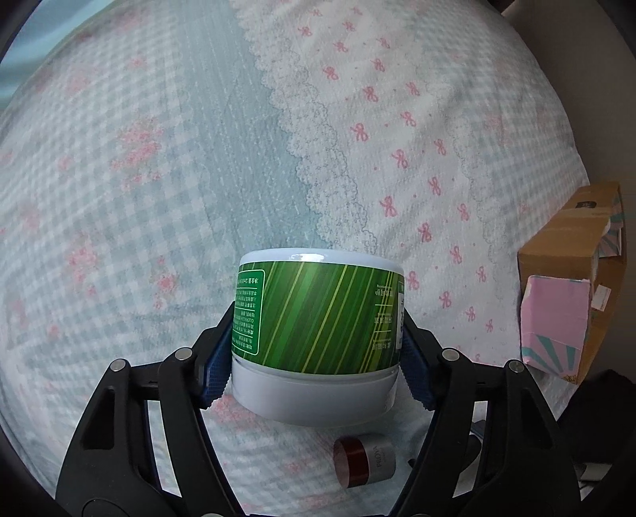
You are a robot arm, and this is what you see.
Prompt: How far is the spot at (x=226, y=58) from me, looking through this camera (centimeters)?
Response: Looking through the camera, the spot at (x=226, y=58) is about 15.3 centimeters away.

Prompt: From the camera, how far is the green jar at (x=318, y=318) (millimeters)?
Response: The green jar at (x=318, y=318) lies at roughly 71 millimeters from the camera.

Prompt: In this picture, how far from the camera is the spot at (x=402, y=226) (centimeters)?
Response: The camera sees the spot at (x=402, y=226) at a depth of 17.7 centimeters.

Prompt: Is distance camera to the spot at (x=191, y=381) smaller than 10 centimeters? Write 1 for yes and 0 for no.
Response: 1

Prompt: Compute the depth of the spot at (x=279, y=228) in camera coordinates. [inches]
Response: The depth of the spot at (x=279, y=228) is 6.4 inches.

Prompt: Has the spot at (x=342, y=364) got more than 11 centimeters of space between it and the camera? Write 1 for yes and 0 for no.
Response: 0

